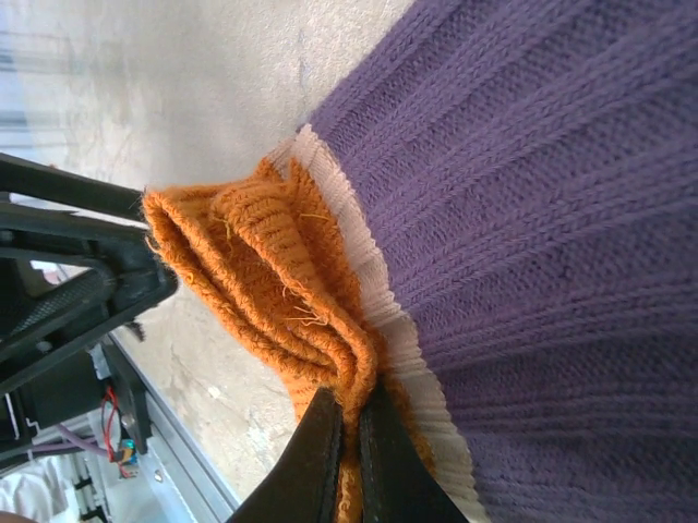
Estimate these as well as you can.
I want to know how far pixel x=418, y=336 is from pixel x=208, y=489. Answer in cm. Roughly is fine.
23cm
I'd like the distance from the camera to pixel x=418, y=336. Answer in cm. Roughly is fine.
9cm
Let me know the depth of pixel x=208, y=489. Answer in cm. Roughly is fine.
25cm
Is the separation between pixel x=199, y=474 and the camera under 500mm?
yes
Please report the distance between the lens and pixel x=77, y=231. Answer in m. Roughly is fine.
0.09m
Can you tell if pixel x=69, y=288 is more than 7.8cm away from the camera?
yes
